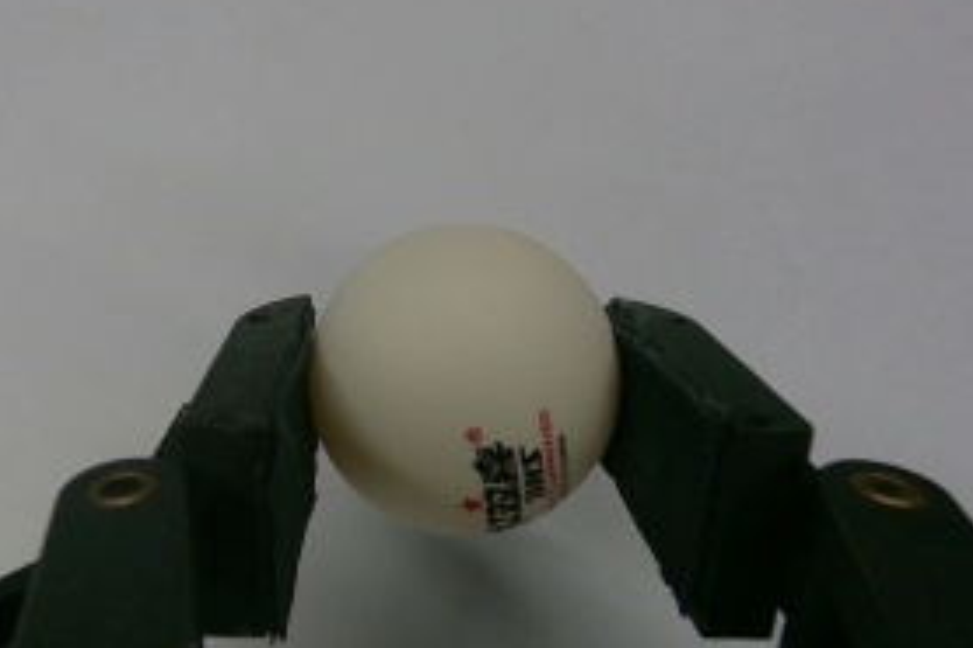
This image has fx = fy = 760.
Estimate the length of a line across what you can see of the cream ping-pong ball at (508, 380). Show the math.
Real size ≈ 3.4 cm
Opposite edges: (309, 380), (617, 380)
Apparent size = 617 − 309 = 308 px
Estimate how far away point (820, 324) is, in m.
0.161
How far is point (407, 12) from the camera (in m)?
0.205
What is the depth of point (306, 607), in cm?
12.8
